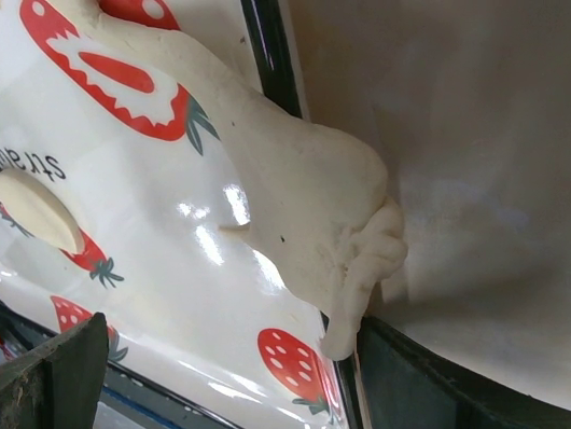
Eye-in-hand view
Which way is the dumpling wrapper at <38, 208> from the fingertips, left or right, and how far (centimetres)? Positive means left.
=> 9.2
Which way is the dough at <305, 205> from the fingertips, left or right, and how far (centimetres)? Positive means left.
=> -1.6
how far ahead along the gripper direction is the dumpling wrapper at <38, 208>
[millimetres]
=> 78
